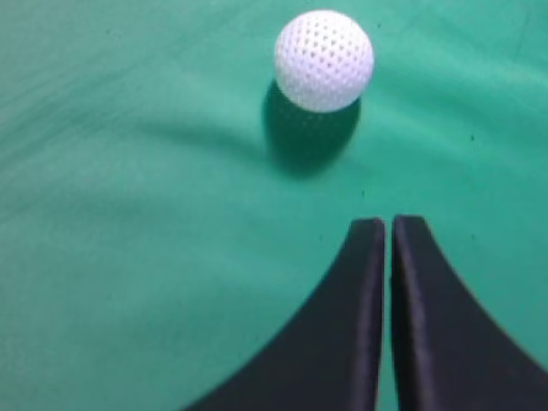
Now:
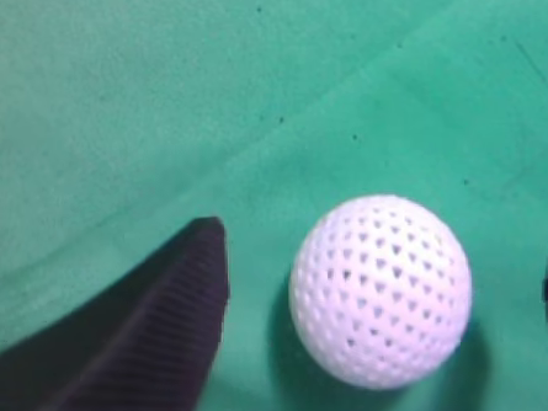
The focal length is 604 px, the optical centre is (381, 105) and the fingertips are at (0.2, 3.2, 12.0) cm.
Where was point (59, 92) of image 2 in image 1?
out of view
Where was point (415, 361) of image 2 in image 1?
[339, 91]
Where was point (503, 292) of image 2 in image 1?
[401, 88]
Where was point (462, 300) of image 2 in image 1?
[367, 65]
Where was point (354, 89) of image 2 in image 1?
out of view
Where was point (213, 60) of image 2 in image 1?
out of view
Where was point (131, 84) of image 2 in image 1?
out of view
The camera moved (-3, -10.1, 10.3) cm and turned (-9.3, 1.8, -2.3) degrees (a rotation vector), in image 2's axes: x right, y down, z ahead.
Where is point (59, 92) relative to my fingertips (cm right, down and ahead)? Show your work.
Same point in image 1: out of view, so can't triangulate
Estimated depth: about 14.9 cm
Right of the camera = (x - centre x) * depth / focal length = (59 - 381) * 14.9 / 604 = -7.9 cm
Down from the camera = (y - centre y) * depth / focal length = (92 - 105) * 14.9 / 604 = -0.3 cm
Offset = (right, down, depth) - fingertips = (-7.9, -0.3, 14.9) - (0.2, 3.2, 12.0) = (-8.1, -3.5, 2.9) cm
Between the fingers? no
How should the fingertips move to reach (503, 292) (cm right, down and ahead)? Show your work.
Same point in image 1: (401, 88)
Lens distortion: small
Corrected for the turn = (401, 88) rotated by (9.3, -1.8, 2.3) degrees = (385, -11)
Shift in y = -11 - 292 = -303 px
Pixels from centre = -11 - 105 = -116 px
Depth = (focal length * move down - pixels from centre * move ahead) / shift = (604 * (-10.1) - (-116) * 10.3) / (-303) = (-6100.4 - (-1194.8)) / (-303) = -4905.6 / (-303) = 16.2 cm
Right of the camera = (x - centre x) * depth / focal length = (503 - 381) * 16.2 / 604 = 3.3 cm
Down from the camera = (y - centre y) * depth / focal length = (292 - 105) * 16.2 / 604 = 5.0 cm
Offset = (right, down, depth) - fingertips = (3.3, 5.0, 16.2) - (0.2, 3.2, 12.0) = (3.1, 1.8, 4.2) cm
Between the fingers? no
